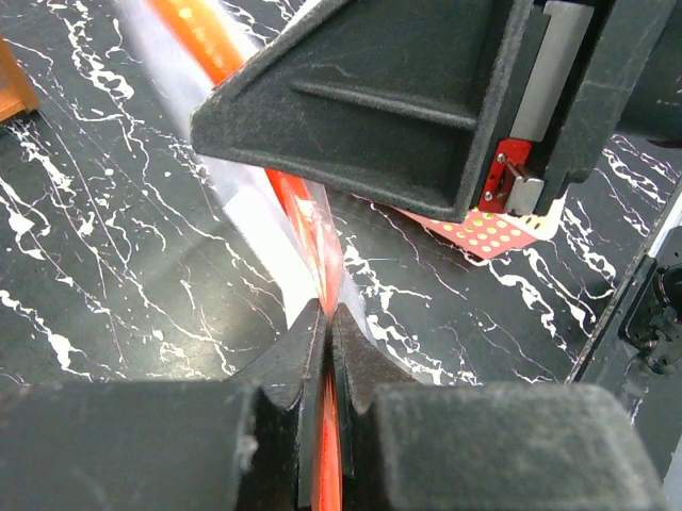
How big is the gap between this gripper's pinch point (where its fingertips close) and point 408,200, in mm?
58

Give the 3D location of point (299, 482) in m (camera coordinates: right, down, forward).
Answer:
(-0.005, 0.035, 0.065)

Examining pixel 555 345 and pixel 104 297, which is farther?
pixel 555 345

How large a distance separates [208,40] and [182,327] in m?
0.265

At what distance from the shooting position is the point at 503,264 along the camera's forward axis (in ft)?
1.450

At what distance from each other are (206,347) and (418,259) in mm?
216

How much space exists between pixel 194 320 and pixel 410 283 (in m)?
0.201

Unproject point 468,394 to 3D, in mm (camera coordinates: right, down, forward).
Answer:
(11, 11, 33)

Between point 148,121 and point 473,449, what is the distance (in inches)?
16.95

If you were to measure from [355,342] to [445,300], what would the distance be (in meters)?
0.325

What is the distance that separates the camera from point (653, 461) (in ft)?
1.336

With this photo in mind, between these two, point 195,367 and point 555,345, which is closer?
point 195,367

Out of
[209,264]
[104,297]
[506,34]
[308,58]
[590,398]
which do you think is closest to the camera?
[590,398]

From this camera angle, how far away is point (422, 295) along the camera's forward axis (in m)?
0.404

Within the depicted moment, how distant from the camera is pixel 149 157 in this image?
380 mm

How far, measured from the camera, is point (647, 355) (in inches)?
17.56

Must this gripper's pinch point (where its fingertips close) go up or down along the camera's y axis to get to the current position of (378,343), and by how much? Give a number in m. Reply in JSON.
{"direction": "down", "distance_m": 0.057}

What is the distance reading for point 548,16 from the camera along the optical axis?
82mm

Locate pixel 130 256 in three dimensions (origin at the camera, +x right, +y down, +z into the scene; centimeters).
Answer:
(-16.8, -0.2, 34.5)

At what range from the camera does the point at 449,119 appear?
97 millimetres

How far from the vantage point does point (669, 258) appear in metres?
0.499

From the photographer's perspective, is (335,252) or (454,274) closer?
(335,252)

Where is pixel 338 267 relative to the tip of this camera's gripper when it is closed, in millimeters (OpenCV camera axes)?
(3, -16, -13)

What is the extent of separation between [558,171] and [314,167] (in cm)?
6.1

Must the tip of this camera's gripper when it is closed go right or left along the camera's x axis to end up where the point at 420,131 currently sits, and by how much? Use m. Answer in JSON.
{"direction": "right", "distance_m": 0.024}

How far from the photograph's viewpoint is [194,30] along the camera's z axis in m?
0.115

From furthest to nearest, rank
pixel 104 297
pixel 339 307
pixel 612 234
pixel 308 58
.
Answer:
pixel 612 234
pixel 104 297
pixel 339 307
pixel 308 58
